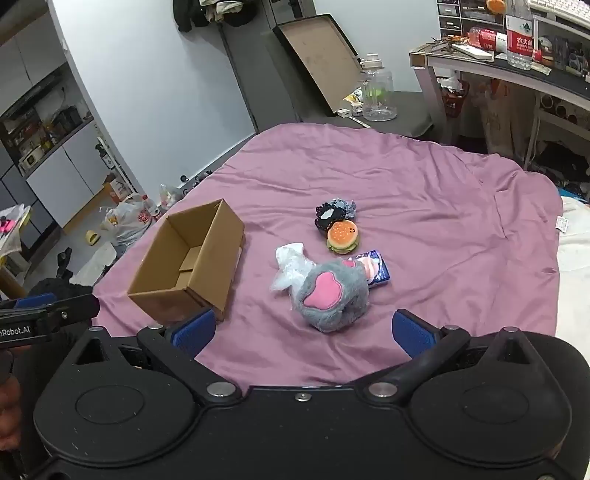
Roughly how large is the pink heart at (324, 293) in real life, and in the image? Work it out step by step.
Actual span ≈ 4.2 cm
Edge pixels: (317, 308), (334, 277)
Span in the image = sqrt((334 - 317)^2 + (308 - 277)^2) = 35 px
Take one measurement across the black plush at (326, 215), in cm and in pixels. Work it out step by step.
Actual span ≈ 5.1 cm
Edge pixels: (315, 225), (338, 207)
Span in the image = sqrt((338 - 315)^2 + (225 - 207)^2) = 29 px
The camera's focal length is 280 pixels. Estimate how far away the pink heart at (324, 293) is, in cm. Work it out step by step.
Depth = focal length * actual span / span in the image = 280 * 4.2 / 35 = 33.6 cm
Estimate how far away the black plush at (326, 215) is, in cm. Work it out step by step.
Depth = focal length * actual span / span in the image = 280 * 5.1 / 29 = 49.2 cm
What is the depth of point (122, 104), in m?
1.134
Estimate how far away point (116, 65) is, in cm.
99.3
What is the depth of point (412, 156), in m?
0.556
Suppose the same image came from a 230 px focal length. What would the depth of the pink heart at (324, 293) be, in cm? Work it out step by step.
Depth = focal length * actual span / span in the image = 230 * 4.2 / 35 = 27.6 cm
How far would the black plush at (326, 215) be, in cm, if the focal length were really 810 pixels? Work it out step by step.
Depth = focal length * actual span / span in the image = 810 * 5.1 / 29 = 142.4 cm
